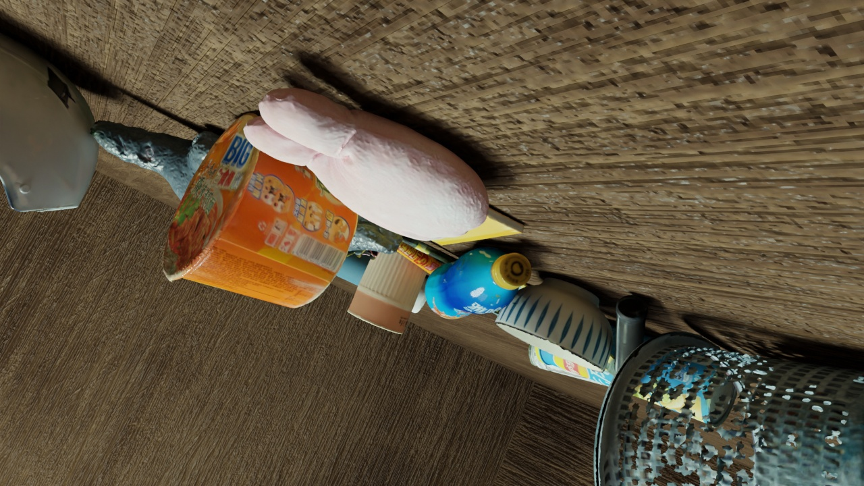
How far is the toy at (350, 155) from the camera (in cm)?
40.0
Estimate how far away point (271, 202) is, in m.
0.479
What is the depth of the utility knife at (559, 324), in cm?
68.9
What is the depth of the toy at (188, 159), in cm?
67.9
